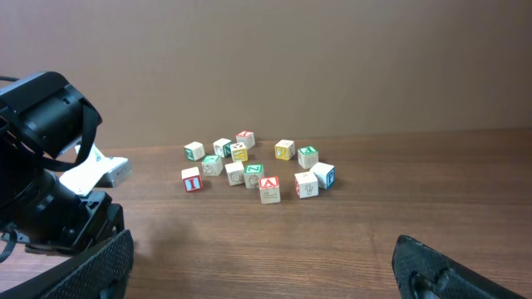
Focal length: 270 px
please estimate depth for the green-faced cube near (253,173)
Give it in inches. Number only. 18
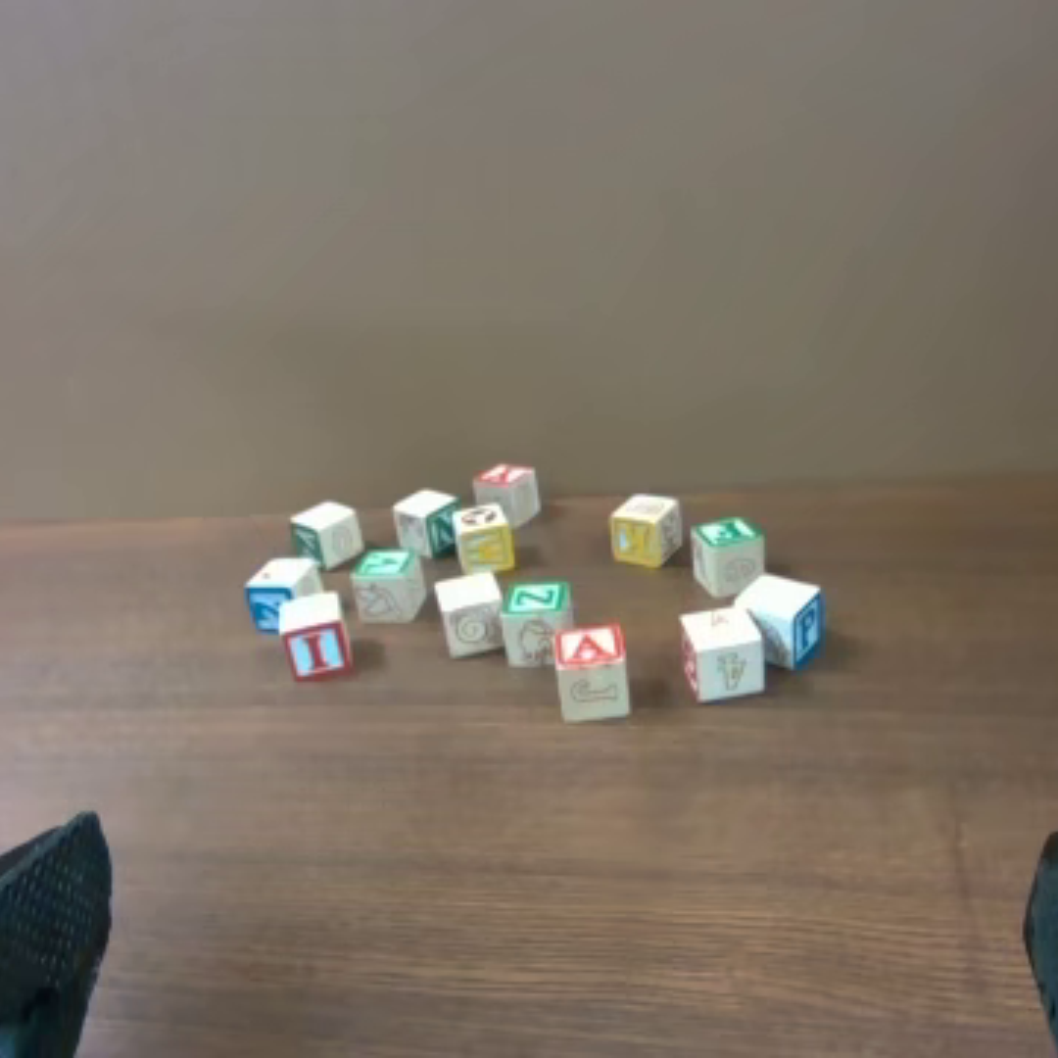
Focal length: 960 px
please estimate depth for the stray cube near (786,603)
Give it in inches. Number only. 17
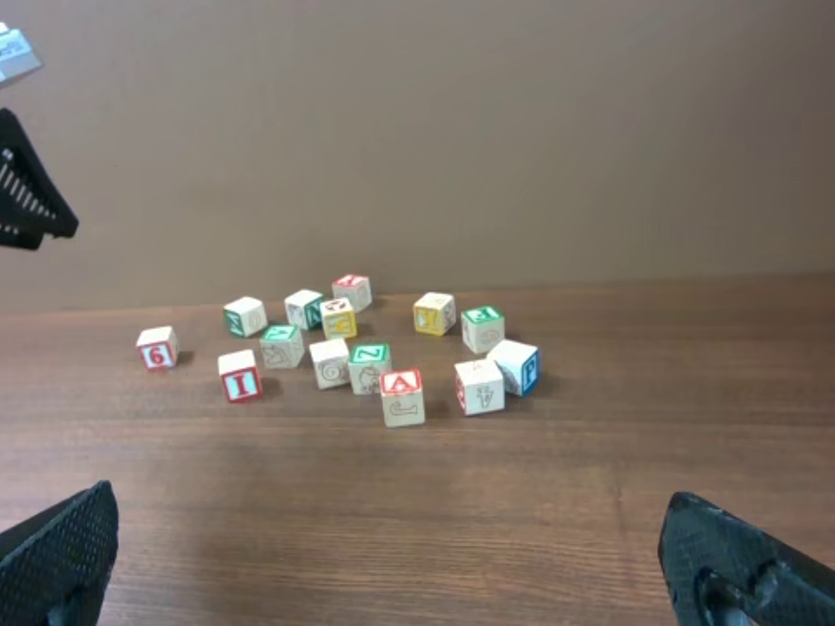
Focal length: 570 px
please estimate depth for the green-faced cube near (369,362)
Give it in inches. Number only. 18
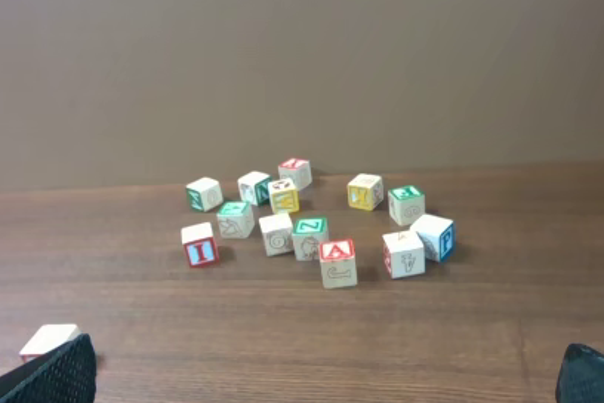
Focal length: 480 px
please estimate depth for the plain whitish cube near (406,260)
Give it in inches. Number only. 16
